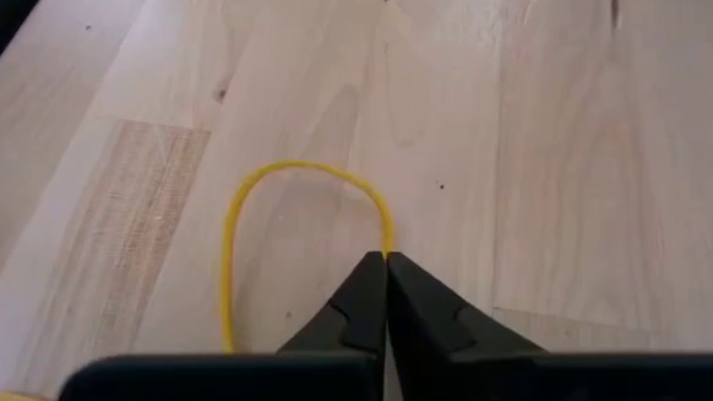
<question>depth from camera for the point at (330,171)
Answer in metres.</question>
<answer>0.121 meters</answer>
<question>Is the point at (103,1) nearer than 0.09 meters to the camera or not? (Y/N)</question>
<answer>N</answer>
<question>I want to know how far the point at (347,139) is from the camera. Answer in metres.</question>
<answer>0.127 meters</answer>
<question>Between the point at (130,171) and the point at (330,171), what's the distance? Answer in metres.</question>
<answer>0.063 meters</answer>
